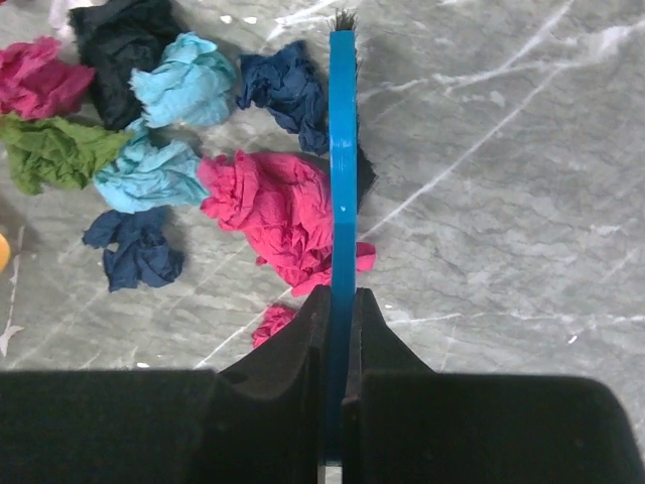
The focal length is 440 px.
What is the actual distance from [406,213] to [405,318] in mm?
74

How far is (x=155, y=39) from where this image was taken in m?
0.191

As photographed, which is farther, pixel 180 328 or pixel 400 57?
pixel 180 328

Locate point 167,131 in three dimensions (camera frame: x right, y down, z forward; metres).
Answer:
(-0.077, -0.055, 0.226)

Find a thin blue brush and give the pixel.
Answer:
[343, 171]

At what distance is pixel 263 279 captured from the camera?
0.880 feet

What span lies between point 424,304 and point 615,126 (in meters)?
0.144

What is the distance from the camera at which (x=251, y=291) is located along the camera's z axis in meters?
0.273

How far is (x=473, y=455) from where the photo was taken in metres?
0.029

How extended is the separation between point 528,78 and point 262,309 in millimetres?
198

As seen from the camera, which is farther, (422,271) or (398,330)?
(398,330)

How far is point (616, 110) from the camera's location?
20.6 centimetres

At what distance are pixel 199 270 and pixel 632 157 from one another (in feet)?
0.822

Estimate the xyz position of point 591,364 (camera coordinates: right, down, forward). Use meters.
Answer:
(0.189, 0.086, 0.290)

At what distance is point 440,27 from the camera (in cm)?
19.4

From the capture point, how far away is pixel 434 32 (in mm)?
195

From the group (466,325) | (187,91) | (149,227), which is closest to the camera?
(187,91)

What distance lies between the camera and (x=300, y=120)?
0.207 metres
